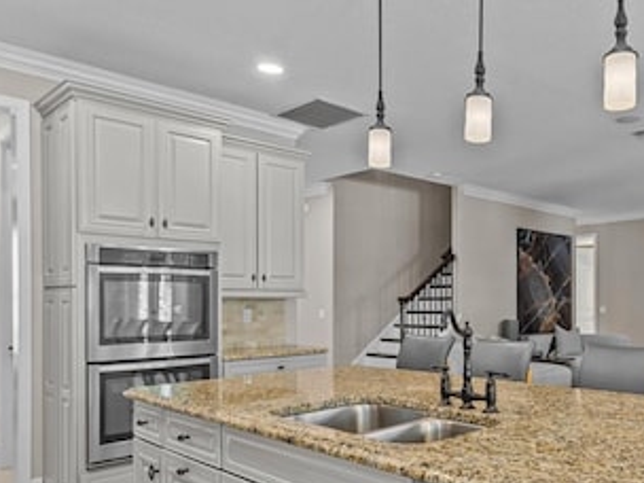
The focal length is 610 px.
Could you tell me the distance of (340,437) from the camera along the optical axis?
1.62 m

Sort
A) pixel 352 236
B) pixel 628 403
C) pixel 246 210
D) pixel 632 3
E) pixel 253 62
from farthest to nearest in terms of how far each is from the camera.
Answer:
1. pixel 352 236
2. pixel 246 210
3. pixel 253 62
4. pixel 632 3
5. pixel 628 403

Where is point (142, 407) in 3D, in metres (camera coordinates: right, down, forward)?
(-0.67, 0.67, 2.59)

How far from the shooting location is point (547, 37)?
3.29 metres

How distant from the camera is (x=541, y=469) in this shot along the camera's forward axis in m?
1.22

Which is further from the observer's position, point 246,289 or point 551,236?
point 551,236

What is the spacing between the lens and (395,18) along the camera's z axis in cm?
329

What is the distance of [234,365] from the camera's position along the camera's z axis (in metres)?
4.41

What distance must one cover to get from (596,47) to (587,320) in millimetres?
7545

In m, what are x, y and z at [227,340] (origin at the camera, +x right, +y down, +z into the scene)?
(-0.68, 0.78, 4.98)

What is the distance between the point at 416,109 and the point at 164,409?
124 inches

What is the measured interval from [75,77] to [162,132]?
2.20 ft

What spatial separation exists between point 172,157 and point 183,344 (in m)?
1.19

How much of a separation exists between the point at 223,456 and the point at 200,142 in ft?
9.12

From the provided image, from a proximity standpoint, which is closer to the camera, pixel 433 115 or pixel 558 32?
pixel 558 32

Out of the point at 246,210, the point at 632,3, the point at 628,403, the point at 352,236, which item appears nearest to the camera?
the point at 628,403

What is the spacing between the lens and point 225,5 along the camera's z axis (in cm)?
335

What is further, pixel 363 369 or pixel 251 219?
pixel 251 219

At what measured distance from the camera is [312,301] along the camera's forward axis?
8038mm

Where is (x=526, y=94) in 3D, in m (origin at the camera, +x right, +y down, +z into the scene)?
(1.44, -1.04, 4.20)

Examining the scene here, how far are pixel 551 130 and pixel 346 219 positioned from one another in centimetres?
357

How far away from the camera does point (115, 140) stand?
13.5 feet

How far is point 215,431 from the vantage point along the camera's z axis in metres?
2.10
